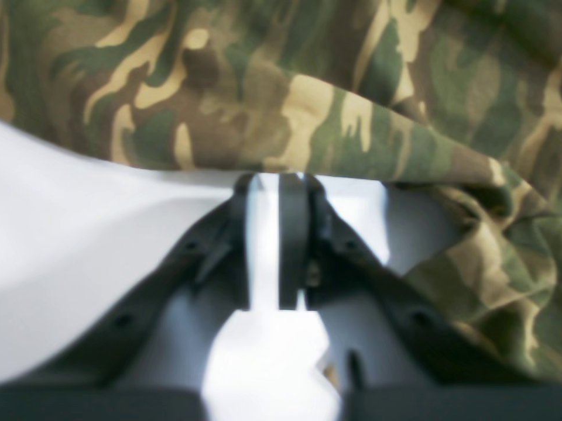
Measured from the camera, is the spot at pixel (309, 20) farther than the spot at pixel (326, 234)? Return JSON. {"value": true}
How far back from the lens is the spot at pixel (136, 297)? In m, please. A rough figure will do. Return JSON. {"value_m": 0.07}
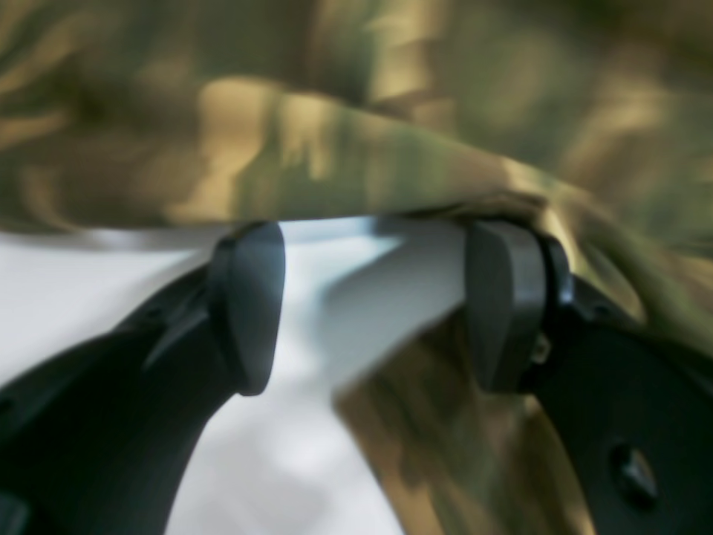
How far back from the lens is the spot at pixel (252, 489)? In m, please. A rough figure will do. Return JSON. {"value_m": 0.13}
